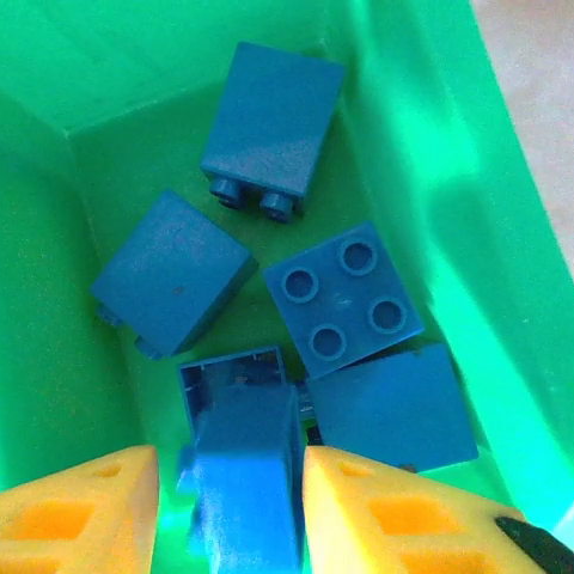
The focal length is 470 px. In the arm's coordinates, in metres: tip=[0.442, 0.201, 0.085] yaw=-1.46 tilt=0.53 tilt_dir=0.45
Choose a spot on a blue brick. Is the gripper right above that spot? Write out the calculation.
Blue brick: at (245, 502)
Spot straight below the gripper: (231, 469)
Offset right in the image ~ 0.004 m
Offset up in the image ~ -0.003 m
Image right, in the arm's axes = (cos(yaw), sin(yaw)) = (cos(-1.46), sin(-1.46)) = (0.111, -0.994)
Image up, in the arm's axes = (-sin(yaw), cos(yaw)) = (0.994, 0.111)
Move = offset right * image right + offset up * image up = 0.004 * (0.111, -0.994) + (-0.003) * (0.994, 0.111) = (-0.003, -0.004) m
New position = tip + move = (0.442, 0.201) + (-0.003, -0.004) = (0.439, 0.197) m
Length of the move = sqrt((-0.003)**2 + (-0.004)**2) = 0.005 m
Lined up (within 0.02 m)? 0.005 < 0.02, so yes
